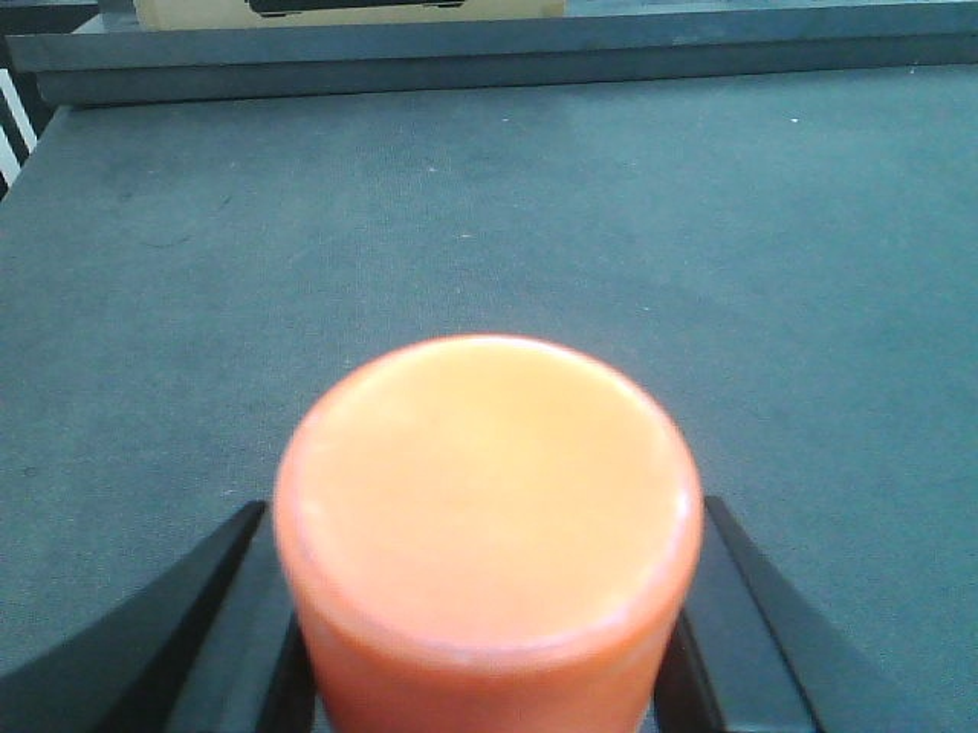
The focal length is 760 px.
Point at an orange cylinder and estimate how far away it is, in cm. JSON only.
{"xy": [489, 489], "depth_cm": 8.4}
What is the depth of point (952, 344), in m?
0.563
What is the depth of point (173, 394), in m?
0.528
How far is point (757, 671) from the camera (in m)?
0.079
